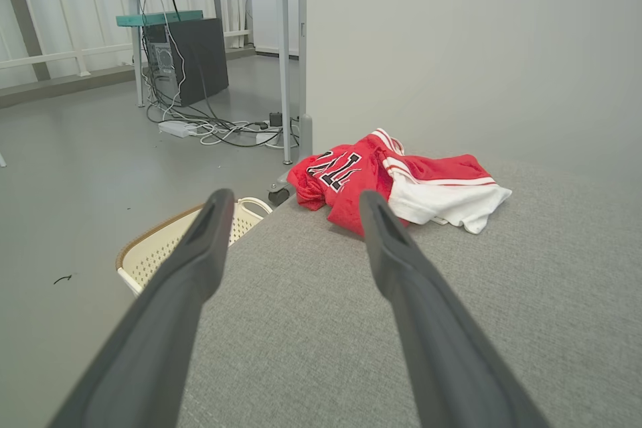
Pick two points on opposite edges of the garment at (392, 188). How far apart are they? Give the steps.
Real span ≈ 21.6 cm
Endpoints: (300, 161), (487, 216)
Span in the image = sqrt((487 - 300)^2 + (216 - 161)^2) = 195 px
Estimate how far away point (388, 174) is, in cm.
32.8
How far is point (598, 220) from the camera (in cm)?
32.2
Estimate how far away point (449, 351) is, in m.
0.058
